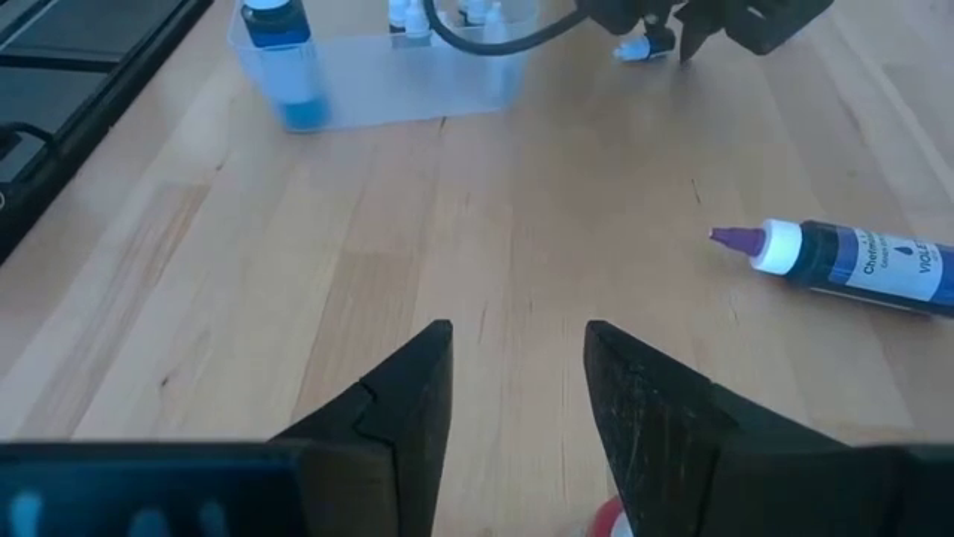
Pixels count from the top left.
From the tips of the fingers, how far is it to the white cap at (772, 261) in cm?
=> 19.6 centimetres away.
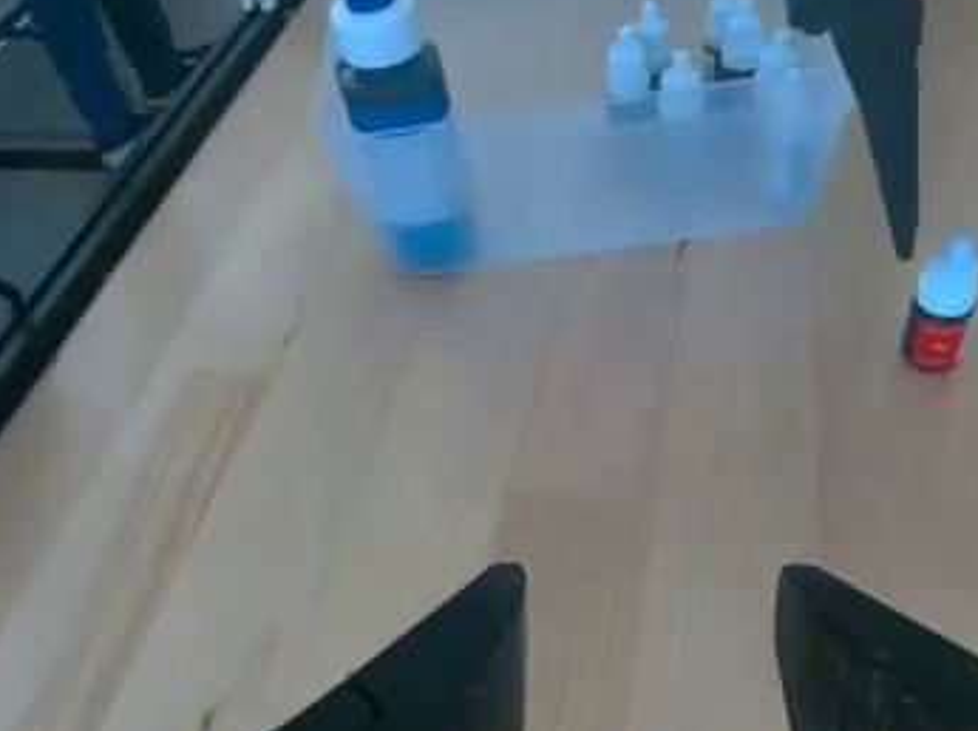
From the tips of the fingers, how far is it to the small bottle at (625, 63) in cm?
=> 30.4 centimetres away.
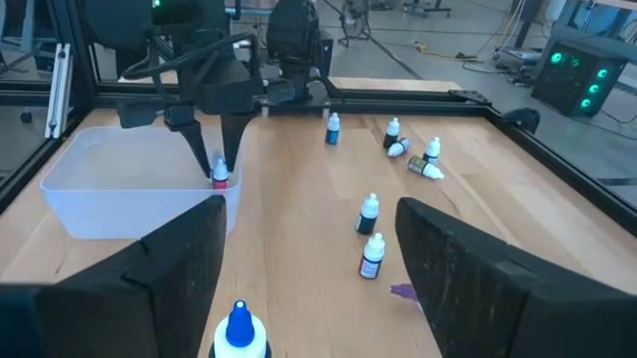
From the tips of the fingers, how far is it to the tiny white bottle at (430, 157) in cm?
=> 43.4 centimetres away.
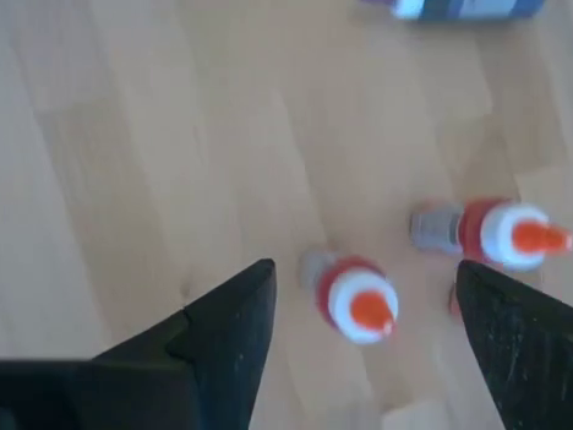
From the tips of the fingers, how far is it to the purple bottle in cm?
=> 22.9 centimetres away.
